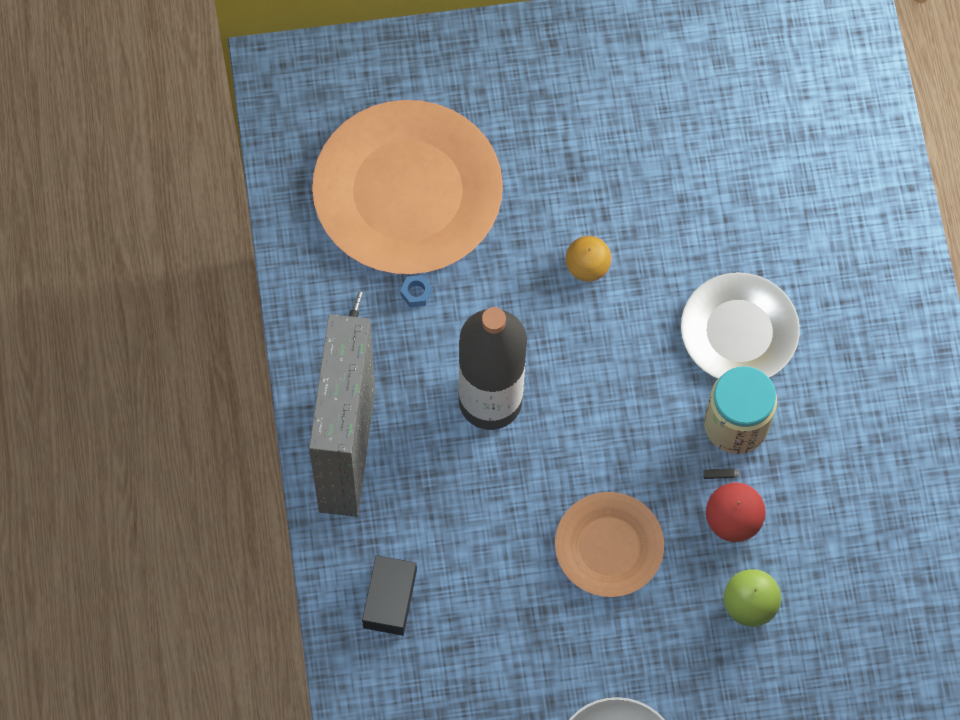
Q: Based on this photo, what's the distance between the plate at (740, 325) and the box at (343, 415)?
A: 64 cm
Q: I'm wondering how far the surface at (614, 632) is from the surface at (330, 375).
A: 53 cm
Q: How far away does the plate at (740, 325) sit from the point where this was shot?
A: 382 cm
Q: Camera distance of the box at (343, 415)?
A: 348 cm
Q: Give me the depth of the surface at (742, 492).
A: 366 cm
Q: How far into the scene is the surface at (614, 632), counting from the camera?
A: 366 cm
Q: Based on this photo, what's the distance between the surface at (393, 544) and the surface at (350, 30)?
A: 78 cm
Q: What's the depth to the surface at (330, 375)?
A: 349 cm
